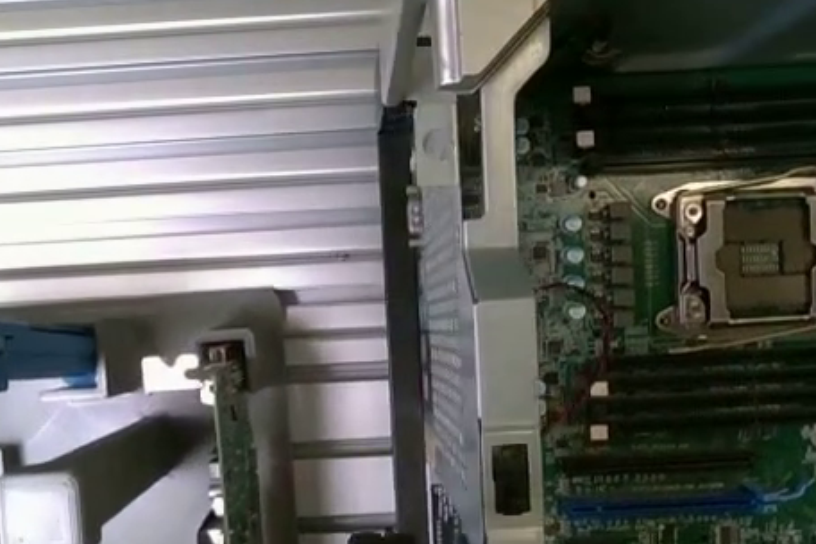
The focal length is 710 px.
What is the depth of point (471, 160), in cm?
20.7
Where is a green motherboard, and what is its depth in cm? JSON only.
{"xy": [711, 217], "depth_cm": 33.0}
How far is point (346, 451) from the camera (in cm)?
36.4
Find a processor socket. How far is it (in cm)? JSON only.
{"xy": [763, 244], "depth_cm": 33.5}
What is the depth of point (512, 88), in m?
0.206
